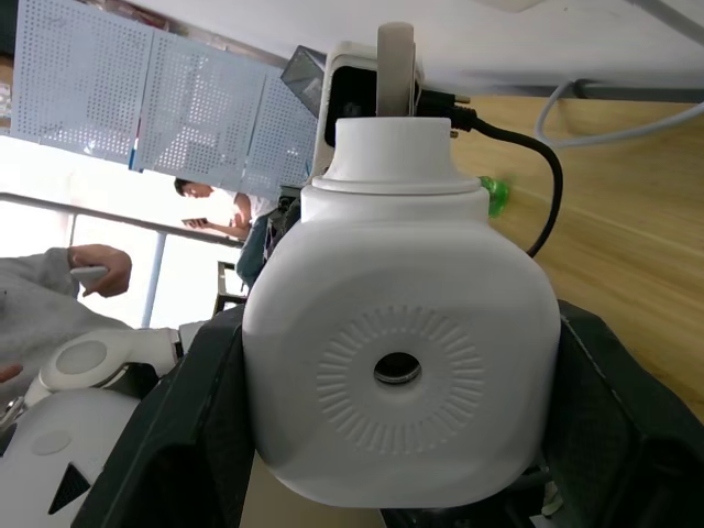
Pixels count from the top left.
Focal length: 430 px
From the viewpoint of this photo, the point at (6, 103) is 1167 millimetres away.
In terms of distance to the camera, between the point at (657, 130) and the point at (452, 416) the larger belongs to the point at (657, 130).
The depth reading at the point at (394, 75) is 87 millimetres.
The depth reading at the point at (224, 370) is 69 millimetres.
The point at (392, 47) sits 85 millimetres from the camera.
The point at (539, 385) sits 77 millimetres from the camera.
